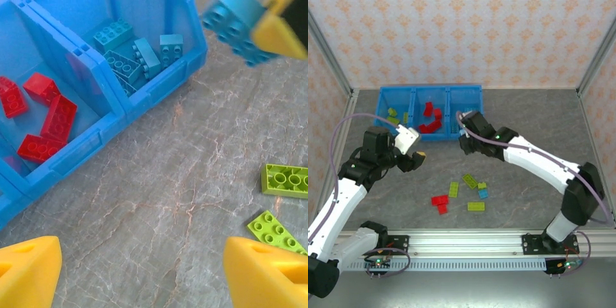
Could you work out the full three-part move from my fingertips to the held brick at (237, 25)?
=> It needs 6.7 cm right, 7.7 cm up and 12.9 cm forward.
